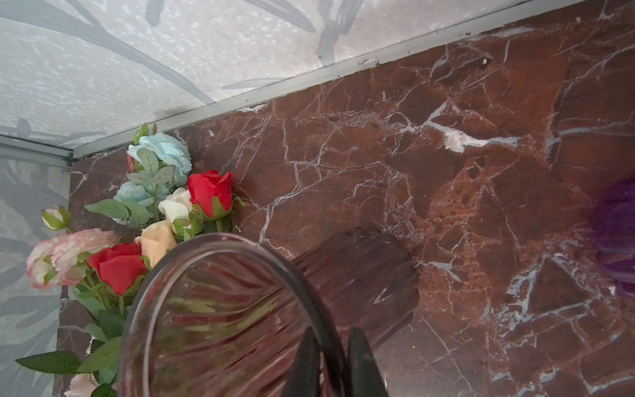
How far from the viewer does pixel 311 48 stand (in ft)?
1.066

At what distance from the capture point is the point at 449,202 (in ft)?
0.860

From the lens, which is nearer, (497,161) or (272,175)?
(497,161)

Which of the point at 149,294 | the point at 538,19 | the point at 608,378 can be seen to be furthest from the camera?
the point at 538,19

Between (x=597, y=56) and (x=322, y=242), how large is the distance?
1.009 feet

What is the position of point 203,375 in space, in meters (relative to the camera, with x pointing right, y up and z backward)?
(-0.048, -0.071, -0.121)

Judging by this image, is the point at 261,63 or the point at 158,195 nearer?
the point at 261,63

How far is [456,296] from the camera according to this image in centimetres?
25.2

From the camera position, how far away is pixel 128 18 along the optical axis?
27.5cm

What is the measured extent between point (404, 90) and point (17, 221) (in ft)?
2.345

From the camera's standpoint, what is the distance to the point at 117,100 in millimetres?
418

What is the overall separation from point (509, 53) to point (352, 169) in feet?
0.622

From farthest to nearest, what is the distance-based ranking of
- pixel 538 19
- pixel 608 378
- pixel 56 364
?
pixel 56 364 > pixel 538 19 > pixel 608 378

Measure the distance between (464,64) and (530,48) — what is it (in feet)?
0.188

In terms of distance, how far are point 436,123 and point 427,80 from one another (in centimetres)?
4.7

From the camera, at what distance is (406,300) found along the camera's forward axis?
0.261 m

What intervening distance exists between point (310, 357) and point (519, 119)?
27.8cm

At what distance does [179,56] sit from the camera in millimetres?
331

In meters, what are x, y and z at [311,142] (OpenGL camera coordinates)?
(-0.007, 0.065, -0.332)

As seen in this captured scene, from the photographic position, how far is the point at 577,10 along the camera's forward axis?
0.231 metres

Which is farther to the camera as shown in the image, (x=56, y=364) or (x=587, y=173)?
(x=56, y=364)

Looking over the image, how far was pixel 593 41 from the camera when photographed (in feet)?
0.735

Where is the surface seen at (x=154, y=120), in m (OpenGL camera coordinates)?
(-0.284, 0.129, -0.481)
